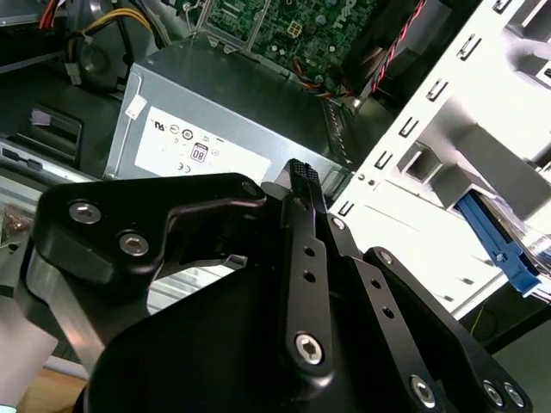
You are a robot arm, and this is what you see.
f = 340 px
1. Which one's further back, the spot at pixel (438, 62) or the spot at pixel (191, 303)?
The spot at pixel (438, 62)
2. Does the gap between the lens and the spot at pixel (520, 372) exceed 900 mm? Write 1 for yes and 0 for no.
1
3. how far away is the spot at pixel (414, 201) from the camera in this shot
(in mm)
407 mm
4. Estimate depth: the spot at pixel (379, 330). (in mm)
76 mm
5. Which of the spot at pixel (279, 92) or the spot at pixel (52, 167) is the shorter distance from the camera?
The spot at pixel (52, 167)
6. How much is the distance from the spot at pixel (191, 303) to the spot at pixel (438, 62), in mm?
159 mm
7. How far would I have to move to get from the spot at pixel (52, 167) to the spot at pixel (279, 92) in a straight line, in mm?
168 mm
